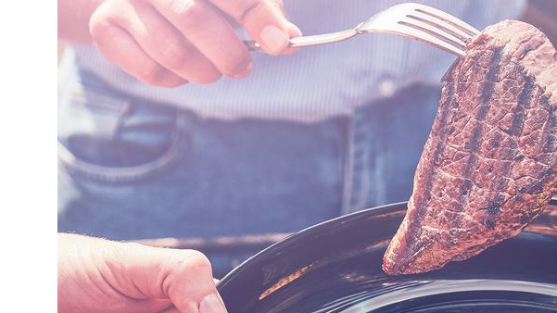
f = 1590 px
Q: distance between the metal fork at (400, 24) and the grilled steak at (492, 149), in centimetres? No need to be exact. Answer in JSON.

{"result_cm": 8}

